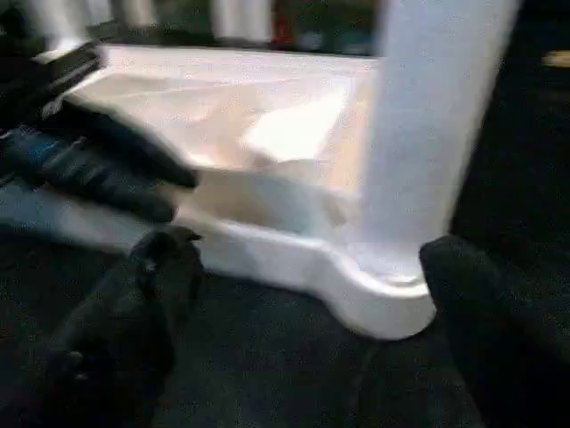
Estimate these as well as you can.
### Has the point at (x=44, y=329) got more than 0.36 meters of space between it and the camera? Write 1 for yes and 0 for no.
0

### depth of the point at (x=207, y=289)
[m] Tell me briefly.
The depth at the point at (x=207, y=289) is 0.217 meters.

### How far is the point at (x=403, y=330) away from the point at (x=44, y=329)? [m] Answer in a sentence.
The direct distance between the point at (x=403, y=330) and the point at (x=44, y=329) works out to 0.194 meters.

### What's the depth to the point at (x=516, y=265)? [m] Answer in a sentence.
The distance between the lens and the point at (x=516, y=265) is 0.238 meters.

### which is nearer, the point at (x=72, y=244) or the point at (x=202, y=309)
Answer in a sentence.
Of the point at (x=202, y=309) and the point at (x=72, y=244), the one nearer the lens is the point at (x=202, y=309).

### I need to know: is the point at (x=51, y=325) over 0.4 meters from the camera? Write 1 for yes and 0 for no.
0

